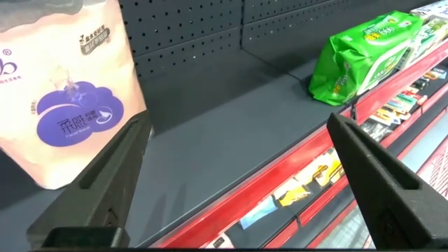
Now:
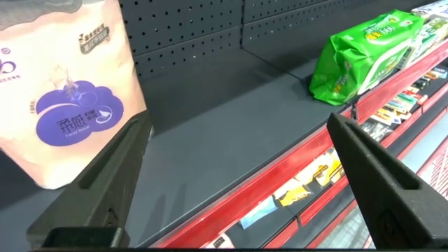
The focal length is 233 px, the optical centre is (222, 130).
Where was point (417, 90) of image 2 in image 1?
[417, 91]
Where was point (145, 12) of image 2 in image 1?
[145, 13]
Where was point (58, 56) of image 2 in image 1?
[59, 57]
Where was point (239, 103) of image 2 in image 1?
[239, 103]
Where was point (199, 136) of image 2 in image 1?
[199, 136]
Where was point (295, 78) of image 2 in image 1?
[294, 79]
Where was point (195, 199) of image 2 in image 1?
[195, 199]
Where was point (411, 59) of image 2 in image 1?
[411, 59]
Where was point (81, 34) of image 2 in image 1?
[82, 35]
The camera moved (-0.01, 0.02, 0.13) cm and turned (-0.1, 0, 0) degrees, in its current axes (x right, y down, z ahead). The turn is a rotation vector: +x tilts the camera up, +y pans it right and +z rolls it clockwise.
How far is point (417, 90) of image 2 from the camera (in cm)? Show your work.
In image 1: (417, 91)
Lens distortion: small
With the camera's turn undone = (417, 91) rotated by (0.1, 0, 0) degrees = (417, 91)
Parallax in y = 91 − 90 = 1 px, too small to triangulate
Depth by eye ≈ 112.1 cm
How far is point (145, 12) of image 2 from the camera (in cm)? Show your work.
In image 1: (145, 13)
Lens distortion: small
With the camera's turn undone = (145, 13) rotated by (0.1, 0, 0) degrees = (145, 12)
Parallax in x = 145 − 145 = 0 px, too small to triangulate
Depth by eye ≈ 41.8 cm
